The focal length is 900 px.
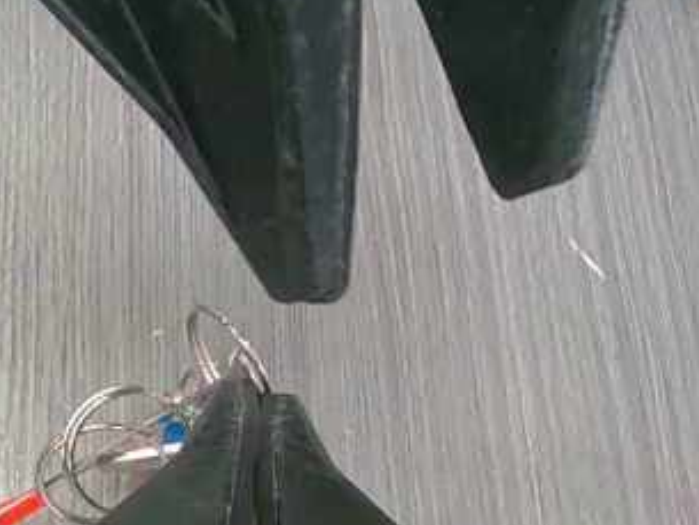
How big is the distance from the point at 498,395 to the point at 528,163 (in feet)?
0.844

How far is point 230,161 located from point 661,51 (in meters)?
0.426

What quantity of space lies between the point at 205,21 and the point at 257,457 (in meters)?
0.052

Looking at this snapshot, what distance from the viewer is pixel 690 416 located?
41.2 cm

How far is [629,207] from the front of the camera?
443mm

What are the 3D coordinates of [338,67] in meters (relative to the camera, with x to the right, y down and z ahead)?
(-0.001, -0.020, 0.095)

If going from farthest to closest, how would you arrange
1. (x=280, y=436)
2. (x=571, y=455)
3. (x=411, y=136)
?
(x=411, y=136)
(x=571, y=455)
(x=280, y=436)

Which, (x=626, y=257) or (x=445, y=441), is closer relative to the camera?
(x=445, y=441)

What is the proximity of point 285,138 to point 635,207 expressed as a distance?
0.374m

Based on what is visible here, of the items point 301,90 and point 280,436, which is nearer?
point 301,90

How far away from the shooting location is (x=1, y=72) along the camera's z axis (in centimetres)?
35.8

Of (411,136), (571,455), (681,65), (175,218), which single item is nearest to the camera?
(175,218)

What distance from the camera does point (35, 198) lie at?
34.5 cm

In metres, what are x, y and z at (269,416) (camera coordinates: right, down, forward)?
(-0.011, 0.022, 0.126)

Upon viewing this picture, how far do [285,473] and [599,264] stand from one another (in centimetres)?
34.6

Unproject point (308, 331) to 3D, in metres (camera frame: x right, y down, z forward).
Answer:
(-0.017, 0.028, 0.364)

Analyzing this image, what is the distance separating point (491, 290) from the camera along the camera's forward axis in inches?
15.78

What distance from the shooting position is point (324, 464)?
4.20 inches

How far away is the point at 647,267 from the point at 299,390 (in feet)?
0.604

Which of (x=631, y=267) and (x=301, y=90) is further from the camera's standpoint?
(x=631, y=267)

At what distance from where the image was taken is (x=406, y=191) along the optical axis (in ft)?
1.325

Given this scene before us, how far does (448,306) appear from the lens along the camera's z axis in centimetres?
39.1

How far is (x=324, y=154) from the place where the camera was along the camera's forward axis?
10.1 cm
